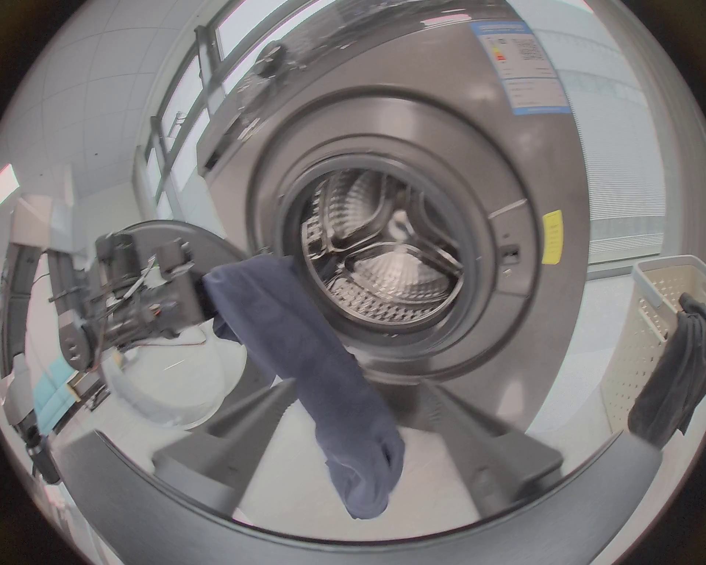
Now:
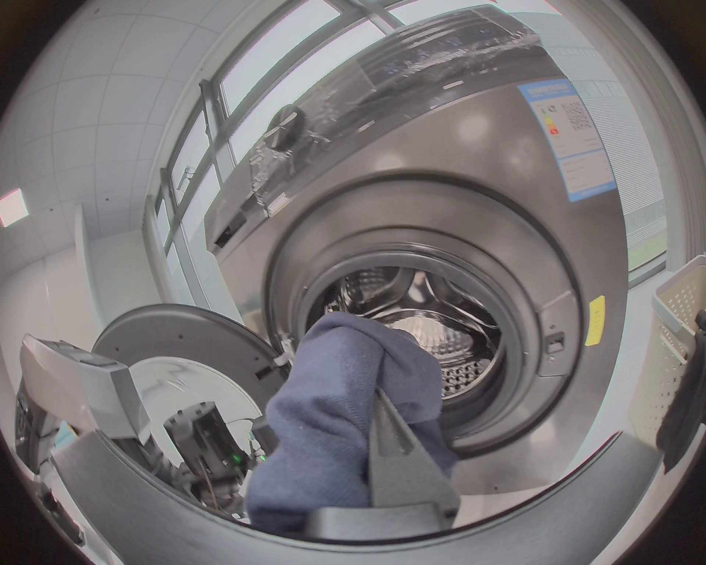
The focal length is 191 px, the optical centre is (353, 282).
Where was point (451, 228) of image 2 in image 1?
[405, 133]
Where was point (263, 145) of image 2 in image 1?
[251, 75]
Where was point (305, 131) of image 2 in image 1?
[286, 60]
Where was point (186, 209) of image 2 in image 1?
[177, 155]
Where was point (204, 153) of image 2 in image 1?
[196, 97]
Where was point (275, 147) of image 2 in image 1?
[260, 73]
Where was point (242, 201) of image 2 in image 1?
[230, 123]
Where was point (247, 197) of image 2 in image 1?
[233, 119]
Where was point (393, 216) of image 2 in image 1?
[356, 124]
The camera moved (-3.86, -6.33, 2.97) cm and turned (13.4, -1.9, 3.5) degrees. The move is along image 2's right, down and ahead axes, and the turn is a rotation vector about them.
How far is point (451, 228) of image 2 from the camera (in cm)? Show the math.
Match in image 1: (405, 133)
Lens distortion: too large to triangulate
Estimated depth ≈ 15.9 cm
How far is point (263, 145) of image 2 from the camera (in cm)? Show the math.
Match in image 1: (251, 75)
Lens distortion: too large to triangulate
Estimated depth ≈ 20.9 cm
